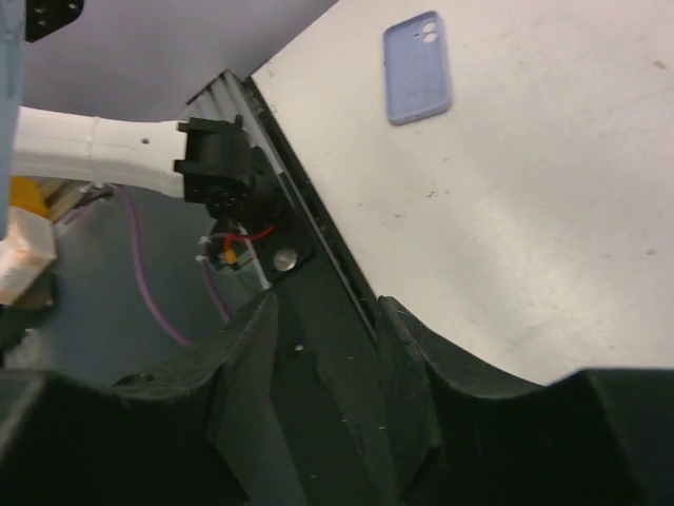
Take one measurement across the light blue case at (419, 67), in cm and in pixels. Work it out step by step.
Real size ≈ 7.7 cm
Opposite edges: (386, 71), (448, 65)
Size in the image = √((448 - 386)² + (71 - 65)²) = 62 px
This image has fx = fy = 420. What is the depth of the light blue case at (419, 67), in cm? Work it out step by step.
Distance = focal length × real size / size in the image = 420 × 7.7 / 62 = 52.2 cm
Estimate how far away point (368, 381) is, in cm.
40.9
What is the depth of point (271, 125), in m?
0.595
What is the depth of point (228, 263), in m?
0.530
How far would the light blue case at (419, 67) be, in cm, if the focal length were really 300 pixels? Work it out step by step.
Distance = focal length × real size / size in the image = 300 × 7.7 / 62 = 37.3 cm
